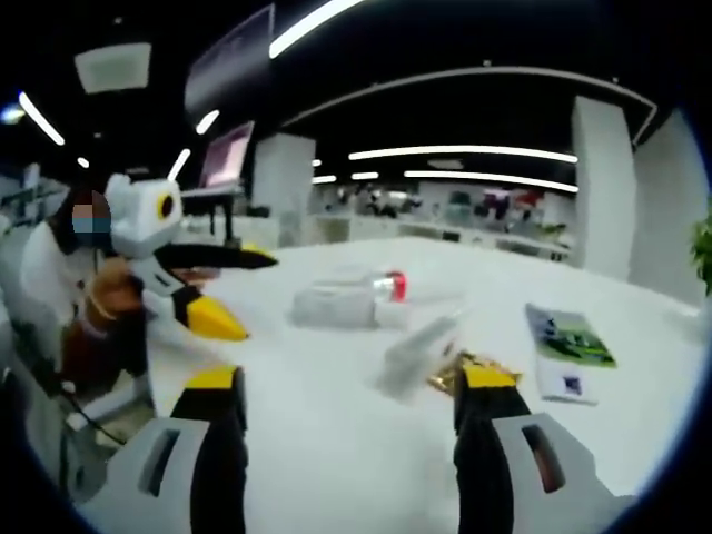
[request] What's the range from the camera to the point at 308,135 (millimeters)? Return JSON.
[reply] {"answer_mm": 4360}
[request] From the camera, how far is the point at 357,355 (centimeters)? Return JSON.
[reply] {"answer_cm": 19}
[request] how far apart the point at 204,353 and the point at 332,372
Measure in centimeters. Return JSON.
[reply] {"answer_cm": 12}
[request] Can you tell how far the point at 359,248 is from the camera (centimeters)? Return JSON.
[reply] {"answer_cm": 73}
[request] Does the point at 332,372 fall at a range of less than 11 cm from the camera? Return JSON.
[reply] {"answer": false}
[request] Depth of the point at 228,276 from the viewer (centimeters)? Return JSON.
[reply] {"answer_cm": 39}
